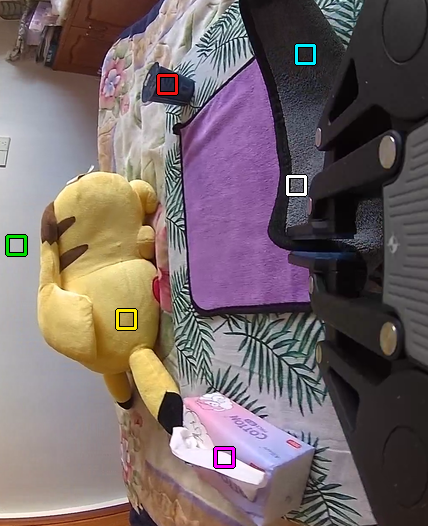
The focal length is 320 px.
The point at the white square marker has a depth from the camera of 0.171 metres.
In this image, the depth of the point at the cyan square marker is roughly 0.184 metres.
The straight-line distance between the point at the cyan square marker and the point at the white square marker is 0.108 metres.
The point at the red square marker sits 0.410 metres from the camera.
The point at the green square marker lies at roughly 1.301 metres from the camera.
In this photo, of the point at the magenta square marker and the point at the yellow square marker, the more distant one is the point at the yellow square marker.
